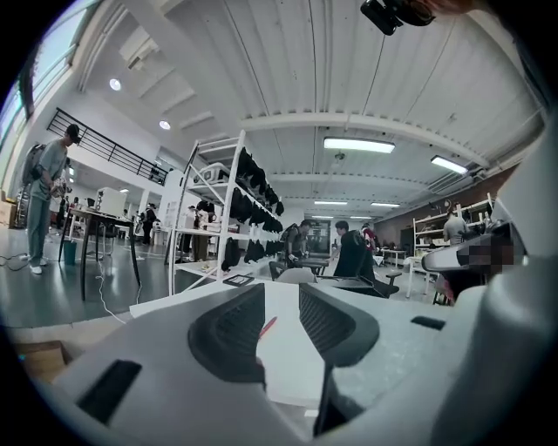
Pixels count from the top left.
Depth of the point at (292, 305) from the viewer, in m? Digits only.
Answer: 0.44
Which one is more distant from the lens: the point at (250, 213) or the point at (363, 176)?
Answer: point at (363, 176)
Compute the depth of the red pen at pixel (268, 327) in camera coordinates. [m] Digits only.
Answer: 0.29
In this photo, does the point at (314, 160) lie less than 1 meter from the point the shot was taken from? True or false?
Answer: False
Check which of the point at (357, 251) and the point at (385, 165) is farther from the camera.
Answer: point at (385, 165)
The point at (266, 194) is how far from the camera, in m? Digits only.
Answer: 1.86
Say how far the point at (363, 176) is from the red pen at pixel (268, 327). [m] Digits only.
Answer: 3.90
Let me check the distance from the point at (357, 251) to the point at (292, 305). [m] Digits only.
Answer: 0.90
